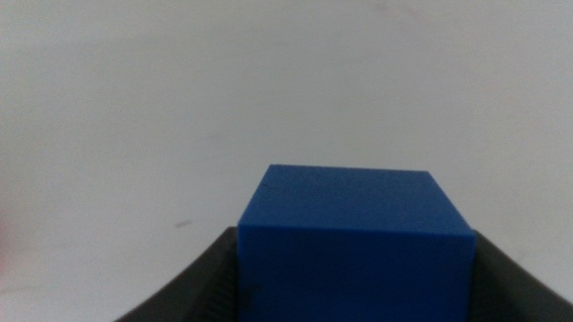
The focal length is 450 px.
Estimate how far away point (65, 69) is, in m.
0.284
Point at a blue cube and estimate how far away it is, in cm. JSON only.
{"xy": [357, 236], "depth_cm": 10.1}
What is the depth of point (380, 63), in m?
0.286
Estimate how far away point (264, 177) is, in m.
0.236
